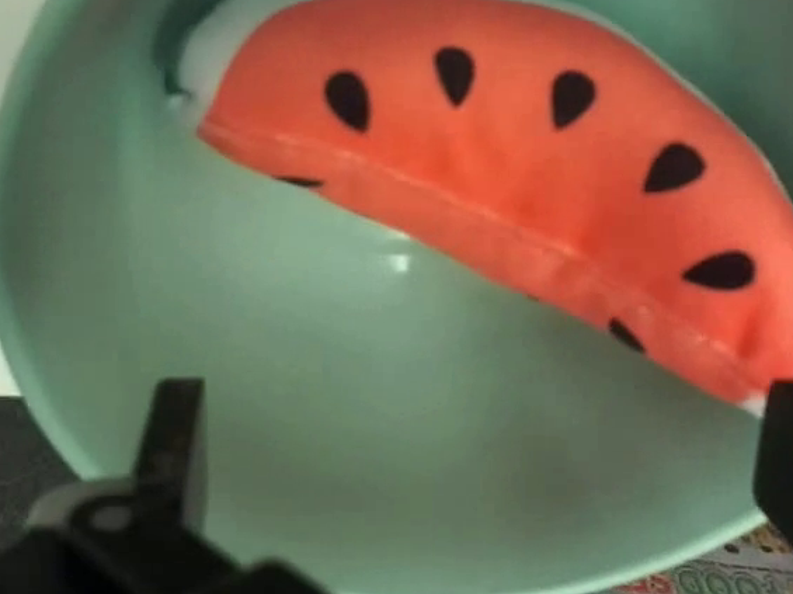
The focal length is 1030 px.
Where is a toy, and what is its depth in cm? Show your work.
Location: (528, 186)
Edge pixels: (483, 277), (605, 25)
Apparent size = √((605 − 483)² + (277 − 25)²) = 280 px
True size ≈ 5.2 cm
Depth = focal length × true size ÷ apparent size = 1030 × 5.2 ÷ 280 = 19.1 cm
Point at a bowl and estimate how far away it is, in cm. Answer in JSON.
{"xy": [291, 382], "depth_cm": 22.6}
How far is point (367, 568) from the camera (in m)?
0.209
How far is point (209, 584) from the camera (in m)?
0.098
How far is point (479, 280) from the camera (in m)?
0.242
